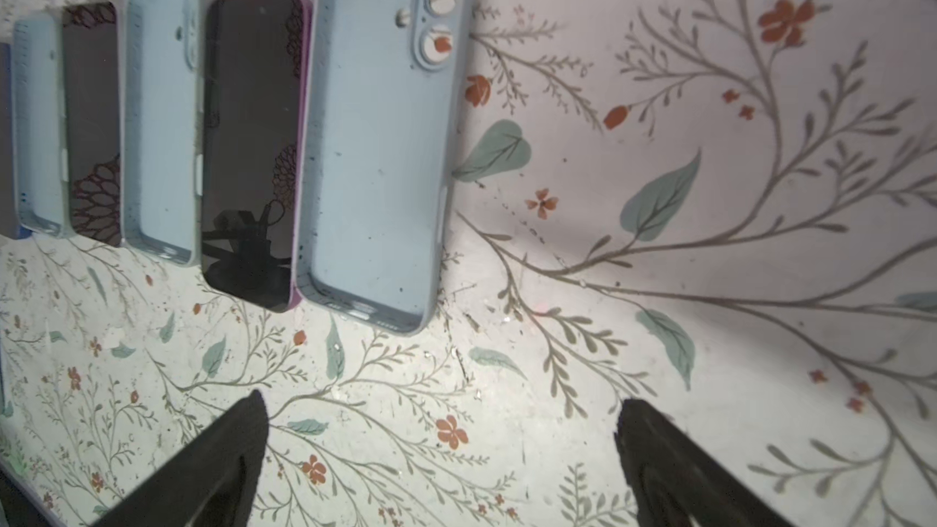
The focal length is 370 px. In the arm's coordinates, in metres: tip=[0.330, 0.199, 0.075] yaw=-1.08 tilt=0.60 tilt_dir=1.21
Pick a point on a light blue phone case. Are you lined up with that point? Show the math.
Light blue phone case: at (41, 160)
Where the gripper would land if lowered vertically: (502, 339)
Gap right in the image ~ -0.366 m
Gap up in the image ~ 0.082 m
Image right, in the arm's axes = (cos(yaw), sin(yaw)) = (cos(-1.08), sin(-1.08)) = (0.471, -0.882)
Image up, in the arm's axes = (-sin(yaw), cos(yaw)) = (0.882, 0.471)
Move = gap right * image right + gap up * image up = -0.366 * (0.471, -0.882) + 0.082 * (0.882, 0.471) = (-0.100, 0.361) m
Target = tip + move = (0.330, 0.199) + (-0.100, 0.361) = (0.230, 0.560) m
Length of the move = sqrt((-0.100)**2 + 0.361**2) = 0.375 m
Lined up (within 0.02 m)? 0.375 >= 0.02, so no
